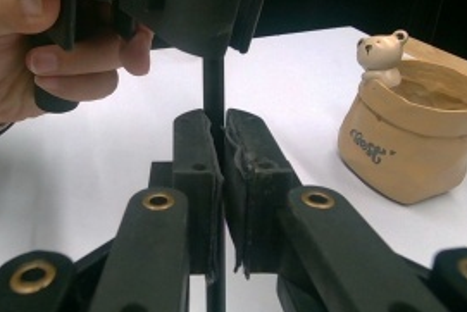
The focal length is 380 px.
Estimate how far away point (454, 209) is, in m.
0.252
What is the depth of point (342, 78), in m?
0.425
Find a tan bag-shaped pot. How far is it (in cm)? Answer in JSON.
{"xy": [414, 124], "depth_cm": 22.6}
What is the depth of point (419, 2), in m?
1.252
